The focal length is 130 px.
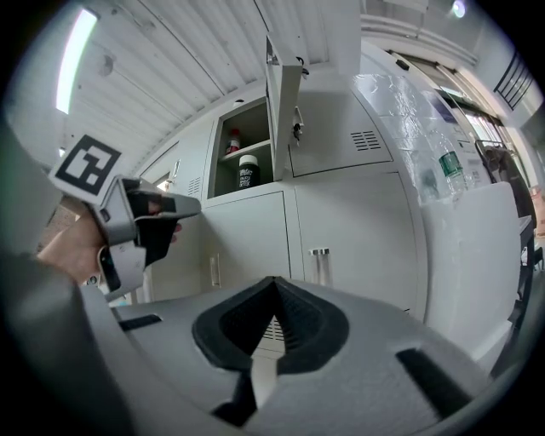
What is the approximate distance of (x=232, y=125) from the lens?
0.550 m

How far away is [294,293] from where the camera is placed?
0.080m

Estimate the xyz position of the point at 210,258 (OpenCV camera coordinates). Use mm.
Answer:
(-188, 130, 352)

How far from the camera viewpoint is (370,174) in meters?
0.249

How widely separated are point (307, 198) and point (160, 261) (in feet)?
1.155

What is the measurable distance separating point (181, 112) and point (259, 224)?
80.53 inches

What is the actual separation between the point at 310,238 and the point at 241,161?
13.69 inches

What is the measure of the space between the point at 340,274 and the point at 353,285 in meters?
0.038

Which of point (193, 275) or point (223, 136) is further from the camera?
point (223, 136)

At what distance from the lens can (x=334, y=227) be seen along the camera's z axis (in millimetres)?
255

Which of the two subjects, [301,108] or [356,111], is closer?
[356,111]

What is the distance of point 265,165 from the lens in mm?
542

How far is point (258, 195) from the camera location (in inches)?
13.24

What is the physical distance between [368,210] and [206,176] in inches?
19.72

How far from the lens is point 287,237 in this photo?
0.958 feet

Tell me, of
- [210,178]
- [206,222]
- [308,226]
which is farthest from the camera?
[210,178]

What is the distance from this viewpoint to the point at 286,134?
18.0cm

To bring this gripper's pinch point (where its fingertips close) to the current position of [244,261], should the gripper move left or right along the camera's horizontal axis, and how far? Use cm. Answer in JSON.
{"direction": "left", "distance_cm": 6.6}

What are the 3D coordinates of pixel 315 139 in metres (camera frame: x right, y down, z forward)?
(0.115, -0.207, 0.313)

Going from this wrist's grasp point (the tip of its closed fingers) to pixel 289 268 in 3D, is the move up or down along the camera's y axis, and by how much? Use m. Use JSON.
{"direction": "down", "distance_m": 0.068}

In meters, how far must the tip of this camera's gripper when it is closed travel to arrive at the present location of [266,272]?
0.203

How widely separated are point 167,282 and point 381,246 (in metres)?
0.467

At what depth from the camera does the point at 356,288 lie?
215 mm

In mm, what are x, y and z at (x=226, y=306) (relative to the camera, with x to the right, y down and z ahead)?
(-27, 52, 61)

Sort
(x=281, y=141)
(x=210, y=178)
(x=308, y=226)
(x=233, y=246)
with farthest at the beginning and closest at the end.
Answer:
(x=210, y=178), (x=233, y=246), (x=308, y=226), (x=281, y=141)

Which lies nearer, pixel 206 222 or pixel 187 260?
pixel 187 260

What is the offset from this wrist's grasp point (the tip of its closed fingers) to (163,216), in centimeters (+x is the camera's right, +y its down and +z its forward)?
(-10.4, -5.1, 0.1)
